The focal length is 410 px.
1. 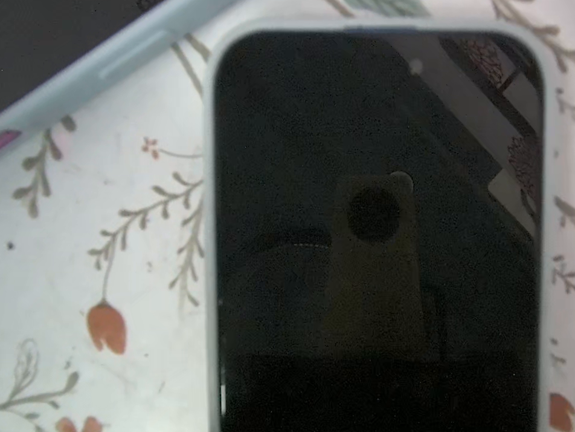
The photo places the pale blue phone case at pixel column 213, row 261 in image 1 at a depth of one hundred one millimetres.
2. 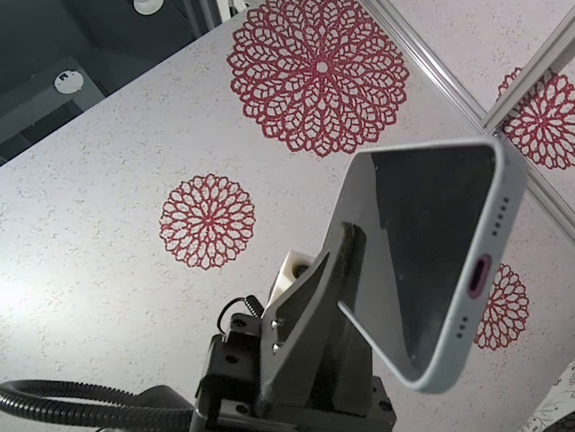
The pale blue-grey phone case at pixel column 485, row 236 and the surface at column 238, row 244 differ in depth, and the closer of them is the pale blue-grey phone case at pixel column 485, row 236.
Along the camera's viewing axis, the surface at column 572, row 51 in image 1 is eighty-six millimetres out.
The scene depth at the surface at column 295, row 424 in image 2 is one hundred eighty-nine millimetres.
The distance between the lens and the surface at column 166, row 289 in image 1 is one hundred five millimetres.
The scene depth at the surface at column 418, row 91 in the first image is eighty-nine millimetres.
